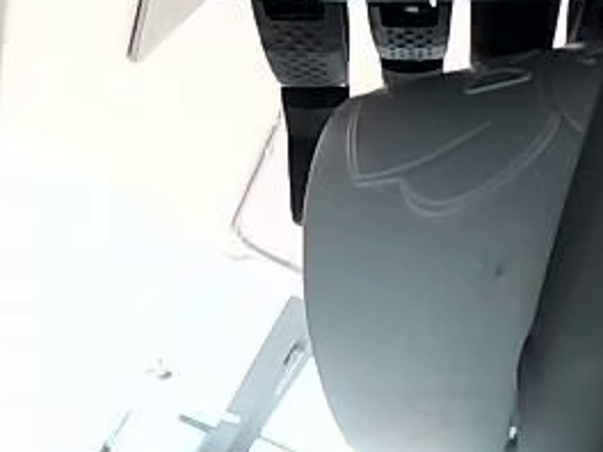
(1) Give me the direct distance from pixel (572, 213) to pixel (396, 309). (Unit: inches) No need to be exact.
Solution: About 1 in.
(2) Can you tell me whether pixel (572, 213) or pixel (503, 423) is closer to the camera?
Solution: Pixel (572, 213).
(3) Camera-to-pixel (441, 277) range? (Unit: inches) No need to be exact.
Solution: About 3 in.
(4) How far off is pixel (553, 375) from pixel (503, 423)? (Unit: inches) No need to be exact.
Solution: About 1 in.
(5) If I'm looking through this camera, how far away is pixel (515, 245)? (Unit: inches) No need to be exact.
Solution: About 3 in.
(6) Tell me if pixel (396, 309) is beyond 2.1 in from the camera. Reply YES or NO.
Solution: YES.
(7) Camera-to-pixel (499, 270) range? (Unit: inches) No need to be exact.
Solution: About 3 in.
